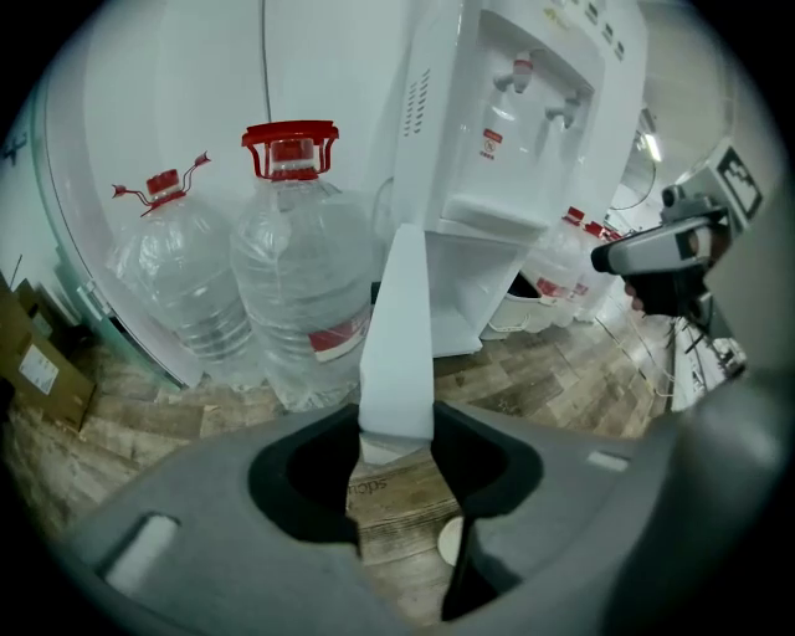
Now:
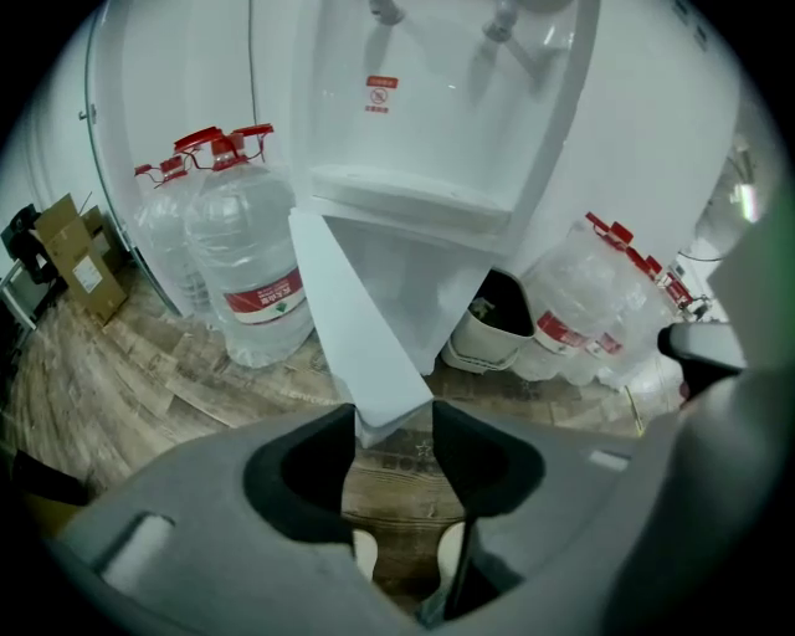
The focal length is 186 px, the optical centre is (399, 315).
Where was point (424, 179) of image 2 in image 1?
[507, 208]
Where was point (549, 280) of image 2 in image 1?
[538, 256]
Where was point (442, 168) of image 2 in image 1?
[515, 200]
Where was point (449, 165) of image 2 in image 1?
[518, 199]
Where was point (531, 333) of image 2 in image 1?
[538, 295]
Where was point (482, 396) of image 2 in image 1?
[515, 353]
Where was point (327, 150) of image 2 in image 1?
[453, 182]
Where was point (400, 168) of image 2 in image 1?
[494, 200]
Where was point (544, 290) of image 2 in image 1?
[535, 263]
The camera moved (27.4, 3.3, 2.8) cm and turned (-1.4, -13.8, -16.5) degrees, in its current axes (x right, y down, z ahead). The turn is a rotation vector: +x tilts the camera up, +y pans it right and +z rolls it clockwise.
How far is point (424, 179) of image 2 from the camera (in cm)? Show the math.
In image 1: (507, 208)
Lens distortion: too large to triangulate
Depth: about 19.1 cm
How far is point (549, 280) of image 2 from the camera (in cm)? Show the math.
In image 1: (538, 256)
Lens distortion: too large to triangulate
Depth: about 38.4 cm
